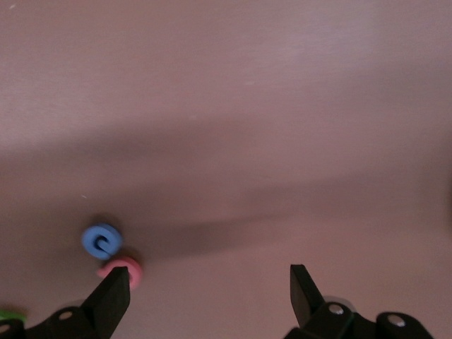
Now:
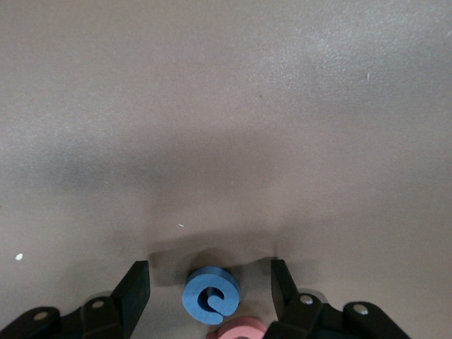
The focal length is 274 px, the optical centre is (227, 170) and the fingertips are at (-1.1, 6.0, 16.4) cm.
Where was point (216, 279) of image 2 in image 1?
[104, 230]
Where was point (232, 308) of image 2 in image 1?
[114, 249]
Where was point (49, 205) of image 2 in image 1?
out of view
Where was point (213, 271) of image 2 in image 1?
[103, 226]
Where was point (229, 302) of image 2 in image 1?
[111, 245]
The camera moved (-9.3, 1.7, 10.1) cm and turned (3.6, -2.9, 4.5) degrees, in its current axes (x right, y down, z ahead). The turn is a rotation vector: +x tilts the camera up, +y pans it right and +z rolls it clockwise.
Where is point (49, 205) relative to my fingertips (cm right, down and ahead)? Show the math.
Match in image 1: out of view, so can't triangulate
Depth: about 15.2 cm
Right of the camera = (x - centre x) * depth / focal length = (49 - 227) * 15.2 / 274 = -9.9 cm
Down from the camera = (y - centre y) * depth / focal length = (205 - 170) * 15.2 / 274 = 1.9 cm
From the fingertips = (right, down, depth) - fingertips = (-9.9, 1.9, 15.2) - (-1.1, 6.0, 16.4) = (-8.8, -4.1, -1.2) cm
Is that point where the fingertips would close? no
